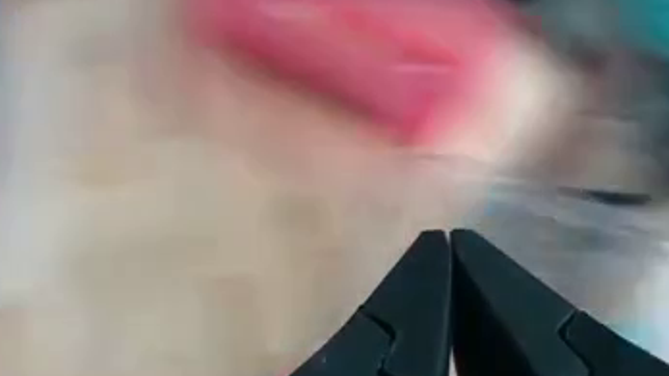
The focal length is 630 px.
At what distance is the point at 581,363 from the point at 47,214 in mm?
387

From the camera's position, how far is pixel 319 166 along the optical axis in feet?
1.570

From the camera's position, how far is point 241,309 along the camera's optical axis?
1.215ft

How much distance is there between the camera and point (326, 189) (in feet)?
1.514

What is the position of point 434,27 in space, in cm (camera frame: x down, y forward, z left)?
(-15.7, 60.7, -9.9)

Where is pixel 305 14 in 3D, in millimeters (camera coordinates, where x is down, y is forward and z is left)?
(-178, 646, 28)

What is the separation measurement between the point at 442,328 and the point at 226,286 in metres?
0.321

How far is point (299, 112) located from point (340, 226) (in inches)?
5.17

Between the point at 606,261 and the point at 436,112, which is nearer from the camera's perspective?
the point at 606,261

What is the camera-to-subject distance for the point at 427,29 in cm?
61.4

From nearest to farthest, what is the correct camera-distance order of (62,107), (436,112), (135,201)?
(135,201), (62,107), (436,112)

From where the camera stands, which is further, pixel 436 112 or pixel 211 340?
pixel 436 112

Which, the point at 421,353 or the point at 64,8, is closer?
the point at 421,353

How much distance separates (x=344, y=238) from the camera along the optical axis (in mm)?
428

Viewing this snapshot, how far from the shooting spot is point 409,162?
1.656ft

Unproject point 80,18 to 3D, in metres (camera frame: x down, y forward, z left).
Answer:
(-0.150, 0.572, 0.222)

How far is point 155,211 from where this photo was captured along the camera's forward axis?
0.414m

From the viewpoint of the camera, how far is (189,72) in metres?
0.540

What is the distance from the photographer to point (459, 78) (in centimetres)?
61.5

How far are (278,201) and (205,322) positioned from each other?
11.2 centimetres

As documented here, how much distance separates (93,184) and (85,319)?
0.107 metres

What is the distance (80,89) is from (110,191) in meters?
0.118

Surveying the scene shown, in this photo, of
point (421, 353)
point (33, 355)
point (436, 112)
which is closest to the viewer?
point (421, 353)
